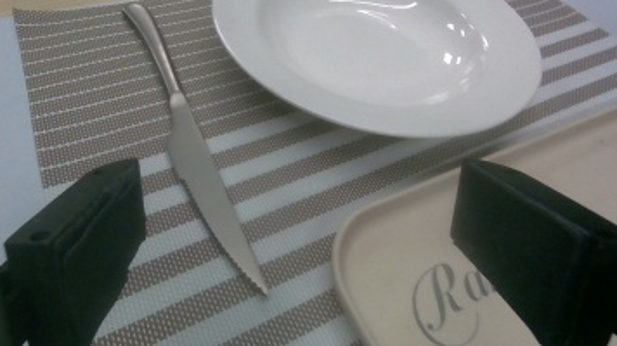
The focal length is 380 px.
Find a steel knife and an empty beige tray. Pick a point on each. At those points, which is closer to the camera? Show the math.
Steel knife: pixel (193, 153), depth ≈ 20.2 cm
Empty beige tray: pixel (366, 230), depth ≈ 18.0 cm
Compare the depths: 18.0 < 20.2
Closer: empty beige tray
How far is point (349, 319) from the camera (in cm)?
15.7
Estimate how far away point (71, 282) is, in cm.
6.2
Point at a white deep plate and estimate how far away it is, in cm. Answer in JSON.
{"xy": [375, 33], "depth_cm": 27.9}
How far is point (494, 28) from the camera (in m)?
0.253
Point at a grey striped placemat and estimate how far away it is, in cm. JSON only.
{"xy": [92, 90], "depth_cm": 22.6}
